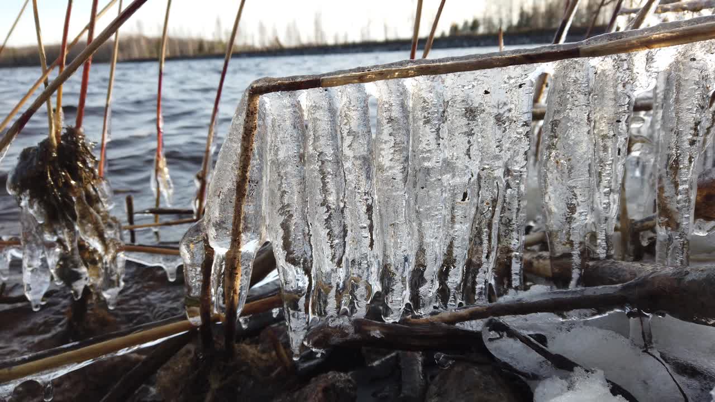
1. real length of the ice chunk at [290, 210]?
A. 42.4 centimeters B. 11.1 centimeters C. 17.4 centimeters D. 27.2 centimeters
C. 17.4 centimeters
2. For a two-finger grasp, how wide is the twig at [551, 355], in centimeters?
0.6 centimeters
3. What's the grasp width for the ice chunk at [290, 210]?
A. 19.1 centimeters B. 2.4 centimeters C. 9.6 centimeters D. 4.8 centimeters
B. 2.4 centimeters
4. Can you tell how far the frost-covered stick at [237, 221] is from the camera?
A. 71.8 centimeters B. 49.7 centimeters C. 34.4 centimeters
C. 34.4 centimeters
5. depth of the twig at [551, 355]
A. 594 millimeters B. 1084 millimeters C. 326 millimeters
C. 326 millimeters
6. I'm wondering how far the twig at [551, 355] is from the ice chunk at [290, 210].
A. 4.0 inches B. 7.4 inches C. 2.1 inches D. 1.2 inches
B. 7.4 inches
